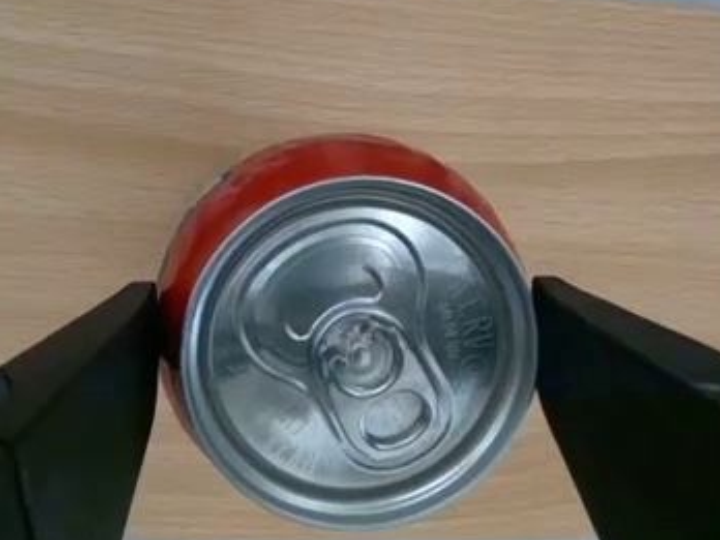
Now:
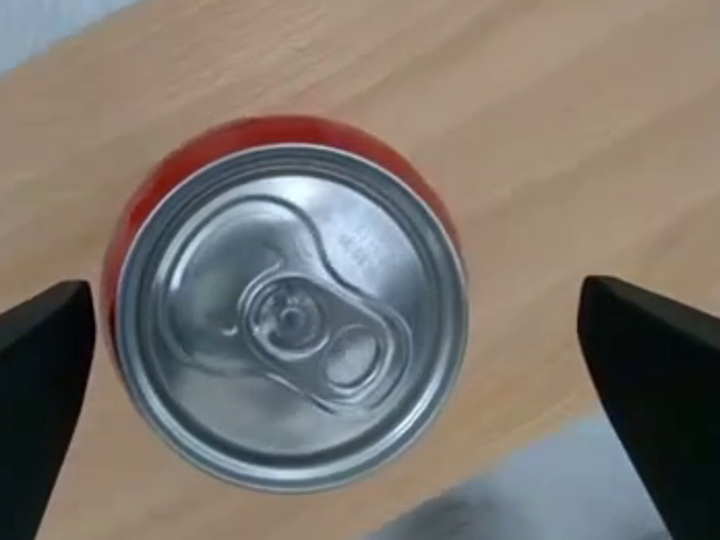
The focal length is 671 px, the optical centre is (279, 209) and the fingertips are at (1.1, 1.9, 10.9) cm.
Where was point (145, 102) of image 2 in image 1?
[253, 52]
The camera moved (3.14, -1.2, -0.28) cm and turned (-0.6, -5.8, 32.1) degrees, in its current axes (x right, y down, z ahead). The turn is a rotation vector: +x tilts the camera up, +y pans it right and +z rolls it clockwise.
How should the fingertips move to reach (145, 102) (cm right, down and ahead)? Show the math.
In image 1: (253, 52)
Lens distortion: small
Without the rotation = (253, 52) rotated by (0.6, 5.8, -32.1) degrees = (236, 65)
Parallax in x = 236 - 145 = 91 px
Pixels from centre = 236 - 279 = -43 px
Depth = (focal length · move right - pixels from centre · move ahead) / parallax = (671 · 3.14 - (-43) · (-0.28)) / 91 = (2106.94 - 12.04) / 91 = 2094.9 / 91 = 23.0 cm
Right of the camera = (x - centre x) · depth / focal length = (145 - 279) · 23.0 / 671 = -4.6 cm
Down from the camera = (y - centre y) · depth / focal length = (102 - 209) · 23.0 / 671 = -3.7 cm
Offset = (right, down, depth) - fingertips = (-4.6, -3.7, 23.0) - (1.1, 1.9, 10.9) = (-5.7, -5.6, 12.1) cm
Would closing now pinch that exact spot? no
